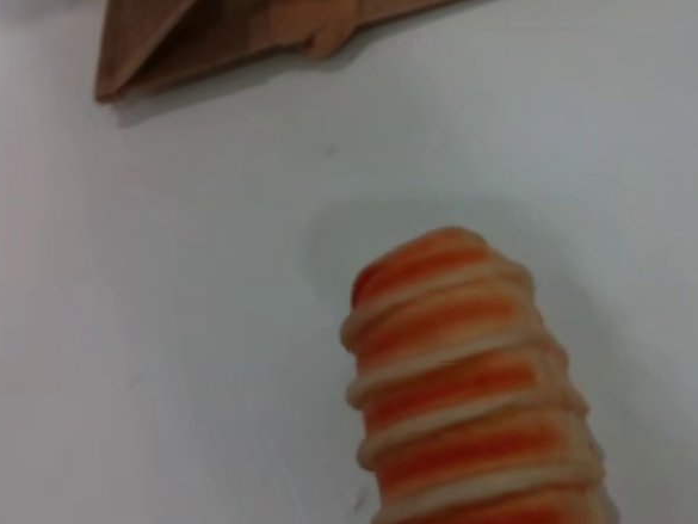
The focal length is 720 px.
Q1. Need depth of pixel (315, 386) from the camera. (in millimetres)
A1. 240 millimetres

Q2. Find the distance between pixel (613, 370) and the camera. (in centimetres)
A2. 21.5 centimetres

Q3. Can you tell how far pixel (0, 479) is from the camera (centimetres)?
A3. 25.9 centimetres

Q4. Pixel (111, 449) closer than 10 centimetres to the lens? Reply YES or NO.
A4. NO

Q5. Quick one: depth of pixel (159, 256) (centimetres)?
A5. 28.4 centimetres

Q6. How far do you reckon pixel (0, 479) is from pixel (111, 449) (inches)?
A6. 1.7 inches

